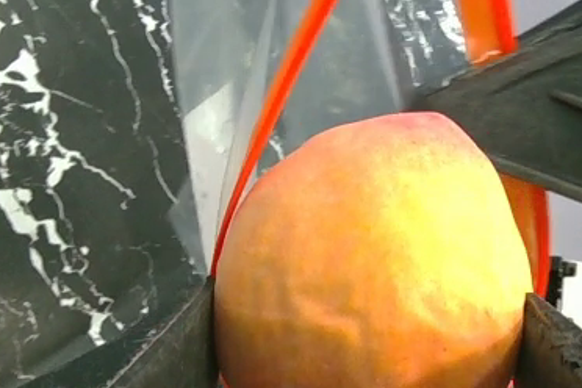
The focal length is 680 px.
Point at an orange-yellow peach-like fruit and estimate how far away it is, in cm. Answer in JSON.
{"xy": [374, 287], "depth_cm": 11.6}
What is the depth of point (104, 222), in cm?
36.9
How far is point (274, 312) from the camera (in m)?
0.119
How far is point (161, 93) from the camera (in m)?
0.406
